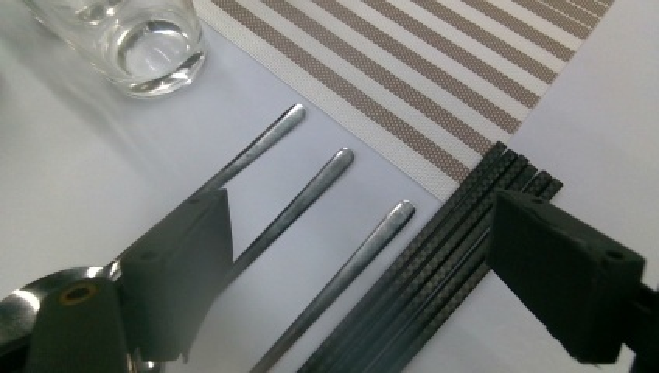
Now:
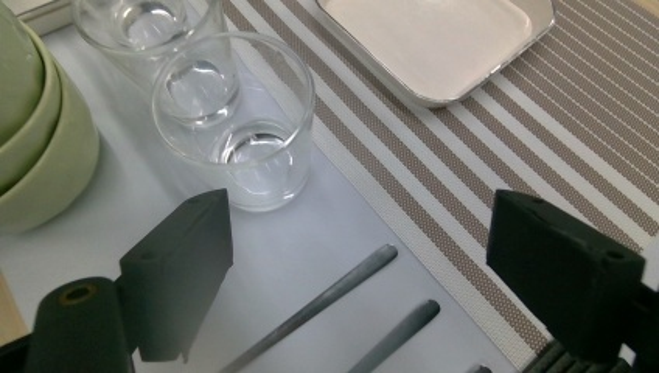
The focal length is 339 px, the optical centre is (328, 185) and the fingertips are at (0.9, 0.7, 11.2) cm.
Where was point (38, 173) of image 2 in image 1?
out of view
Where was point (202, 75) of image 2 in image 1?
out of view
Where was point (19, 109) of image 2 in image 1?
out of view
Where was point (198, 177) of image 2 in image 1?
[87, 75]
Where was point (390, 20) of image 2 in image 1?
out of view
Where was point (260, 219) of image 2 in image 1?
[158, 107]
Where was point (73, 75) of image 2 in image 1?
out of view
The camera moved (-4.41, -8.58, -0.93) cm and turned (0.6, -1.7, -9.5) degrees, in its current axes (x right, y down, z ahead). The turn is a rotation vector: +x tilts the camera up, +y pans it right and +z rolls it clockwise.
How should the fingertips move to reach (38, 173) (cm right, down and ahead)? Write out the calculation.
Match in image 1: out of view, so can't triangulate
Depth: about 16.5 cm
Right of the camera: about -14.3 cm
Down from the camera: about -0.6 cm
From the fingertips = (right, down, depth) - fingertips = (-14.3, -0.6, 16.5) - (0.9, 0.7, 11.2) = (-15.2, -1.3, 5.3) cm
Is that point where the fingertips would close? no
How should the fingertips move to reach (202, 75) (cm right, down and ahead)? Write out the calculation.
Match in image 1: out of view, so can't triangulate
Depth: about 17.9 cm
Right of the camera = (x - centre x) * depth / focal length = (202 - 328) * 17.9 / 339 = -6.7 cm
Down from the camera = (y - centre y) * depth / focal length = (75 - 185) * 17.9 / 339 = -5.8 cm
From the fingertips = (right, down, depth) - fingertips = (-6.7, -5.8, 17.9) - (0.9, 0.7, 11.2) = (-7.6, -6.5, 6.7) cm
Is that point where the fingertips would close? no
